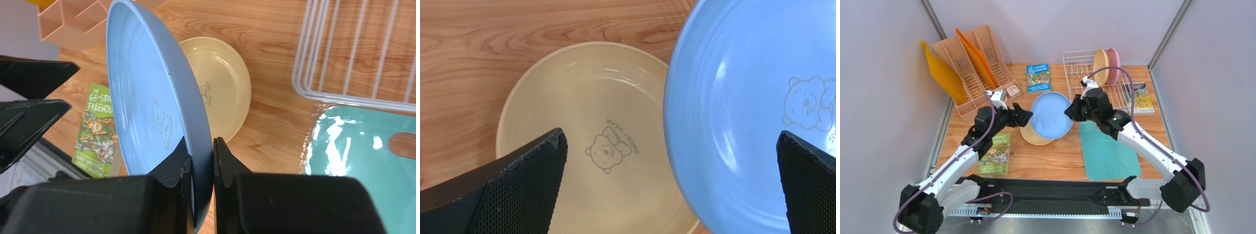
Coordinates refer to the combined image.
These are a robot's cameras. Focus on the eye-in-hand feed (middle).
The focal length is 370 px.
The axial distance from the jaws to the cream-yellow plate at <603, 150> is 0.096m.
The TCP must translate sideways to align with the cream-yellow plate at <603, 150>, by 0.064m left.
